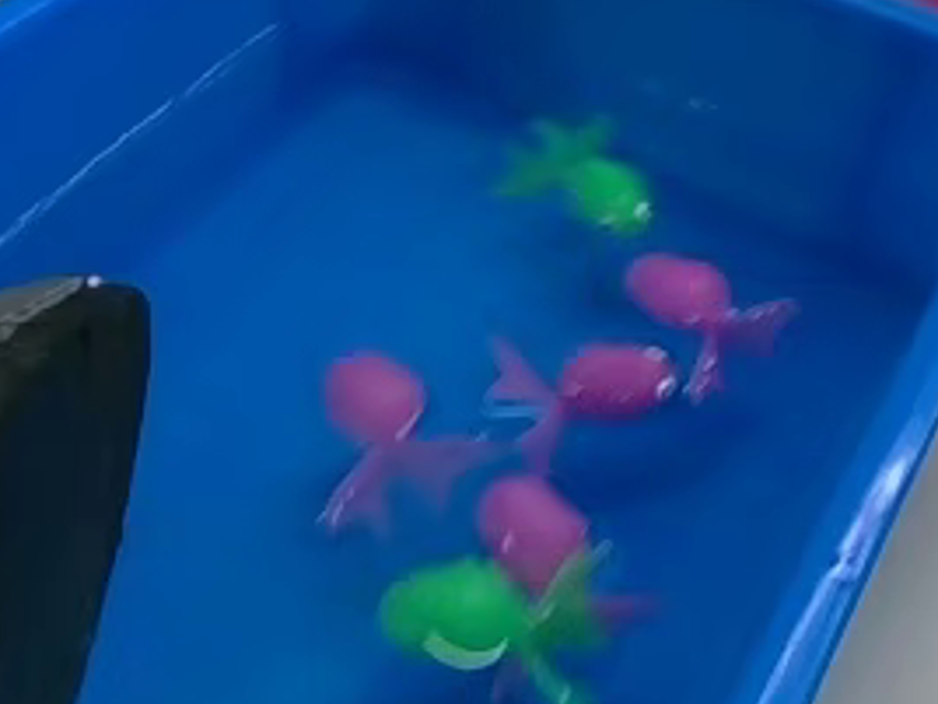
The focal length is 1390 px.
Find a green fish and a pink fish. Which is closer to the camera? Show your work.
Green fish: pixel (603, 190), depth ≈ 34.4 cm
Pink fish: pixel (379, 401), depth ≈ 28.7 cm
Depths: 28.7 < 34.4
Closer to the camera: pink fish
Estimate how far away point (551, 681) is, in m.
0.245
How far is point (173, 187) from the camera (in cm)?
32.4
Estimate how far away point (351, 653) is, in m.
0.246
